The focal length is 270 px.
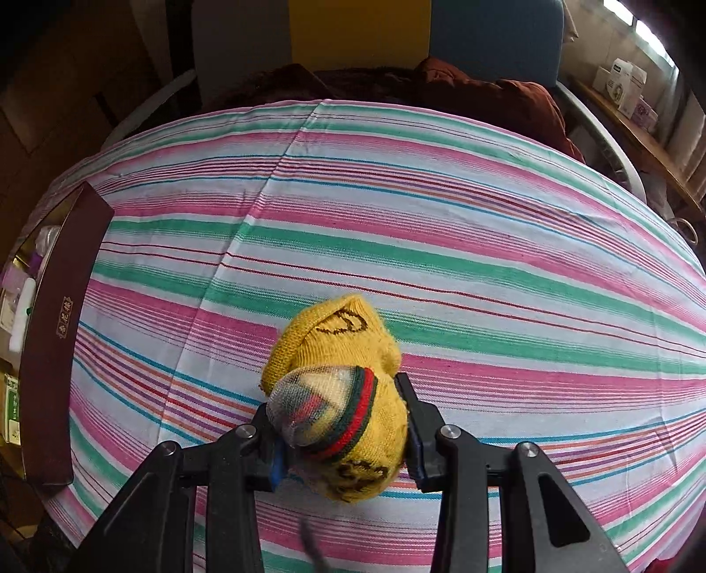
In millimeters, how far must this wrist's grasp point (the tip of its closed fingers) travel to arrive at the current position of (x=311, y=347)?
51

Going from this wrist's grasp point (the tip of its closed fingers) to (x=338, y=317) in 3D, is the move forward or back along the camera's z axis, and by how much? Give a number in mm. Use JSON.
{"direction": "back", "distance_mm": 35}

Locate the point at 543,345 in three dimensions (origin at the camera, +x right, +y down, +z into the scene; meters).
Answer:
(0.112, 0.021, 0.126)

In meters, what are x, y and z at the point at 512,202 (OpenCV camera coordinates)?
(0.125, -0.080, 0.168)

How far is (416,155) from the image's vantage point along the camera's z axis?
191 mm

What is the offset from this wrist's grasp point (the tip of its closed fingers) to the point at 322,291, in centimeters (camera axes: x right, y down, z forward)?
(-1.5, -4.6, 1.6)

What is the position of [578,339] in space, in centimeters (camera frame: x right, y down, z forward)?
(14.5, 2.0, 12.5)

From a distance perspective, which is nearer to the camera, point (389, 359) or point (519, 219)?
point (389, 359)

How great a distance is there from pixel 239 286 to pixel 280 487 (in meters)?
0.112

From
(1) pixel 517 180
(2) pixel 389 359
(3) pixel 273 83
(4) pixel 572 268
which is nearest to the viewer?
(2) pixel 389 359

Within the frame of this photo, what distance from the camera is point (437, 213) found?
0.165m

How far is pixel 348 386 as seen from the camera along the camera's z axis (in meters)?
0.072

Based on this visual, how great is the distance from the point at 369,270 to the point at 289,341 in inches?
2.99

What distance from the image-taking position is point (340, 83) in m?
0.450

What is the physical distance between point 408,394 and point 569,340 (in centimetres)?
12.0

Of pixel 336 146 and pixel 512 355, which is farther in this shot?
pixel 336 146

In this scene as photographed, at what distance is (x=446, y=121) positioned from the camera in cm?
21.5

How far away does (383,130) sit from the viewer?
0.208 metres

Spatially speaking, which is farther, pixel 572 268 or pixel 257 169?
pixel 257 169

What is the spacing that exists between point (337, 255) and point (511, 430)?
0.448 feet

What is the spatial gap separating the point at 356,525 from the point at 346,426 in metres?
0.077

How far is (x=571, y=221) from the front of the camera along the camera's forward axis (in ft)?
0.529

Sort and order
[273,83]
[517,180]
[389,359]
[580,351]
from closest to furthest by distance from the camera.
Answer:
[389,359] → [580,351] → [517,180] → [273,83]

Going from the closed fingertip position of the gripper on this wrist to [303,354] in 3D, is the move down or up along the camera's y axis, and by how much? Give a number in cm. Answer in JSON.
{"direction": "up", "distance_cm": 2.2}

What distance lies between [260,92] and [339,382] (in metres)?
0.580

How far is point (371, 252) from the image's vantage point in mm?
154

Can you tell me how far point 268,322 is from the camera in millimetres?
140
